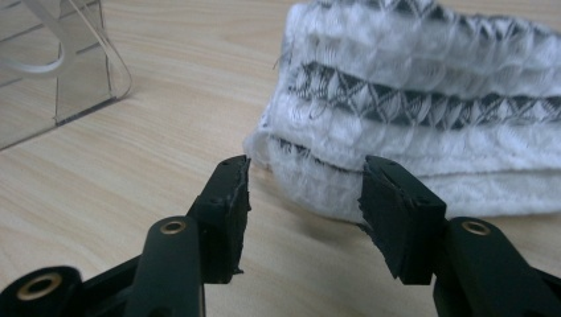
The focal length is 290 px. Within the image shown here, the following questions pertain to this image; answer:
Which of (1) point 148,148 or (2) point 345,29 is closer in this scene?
(2) point 345,29

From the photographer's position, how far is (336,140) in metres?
0.092

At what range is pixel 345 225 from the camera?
11.8 cm

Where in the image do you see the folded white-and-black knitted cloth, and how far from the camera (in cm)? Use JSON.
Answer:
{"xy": [425, 111], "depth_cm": 9.8}

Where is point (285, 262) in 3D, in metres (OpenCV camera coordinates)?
(0.002, 0.044, 0.121)

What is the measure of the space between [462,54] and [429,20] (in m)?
0.030

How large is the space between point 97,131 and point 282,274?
0.151 metres

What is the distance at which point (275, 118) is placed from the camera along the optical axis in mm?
99

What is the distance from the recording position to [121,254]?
5.30 inches

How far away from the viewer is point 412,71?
94 millimetres

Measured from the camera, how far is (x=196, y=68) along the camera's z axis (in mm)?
203

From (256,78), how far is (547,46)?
5.50 inches

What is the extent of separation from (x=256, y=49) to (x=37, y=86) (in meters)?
0.176

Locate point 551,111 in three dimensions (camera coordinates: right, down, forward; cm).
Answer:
(8.6, -1.5, 9.1)

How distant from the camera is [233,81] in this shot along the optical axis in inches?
7.41

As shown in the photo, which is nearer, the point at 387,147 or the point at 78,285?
the point at 78,285

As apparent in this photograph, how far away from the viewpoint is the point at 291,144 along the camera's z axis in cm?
9.9
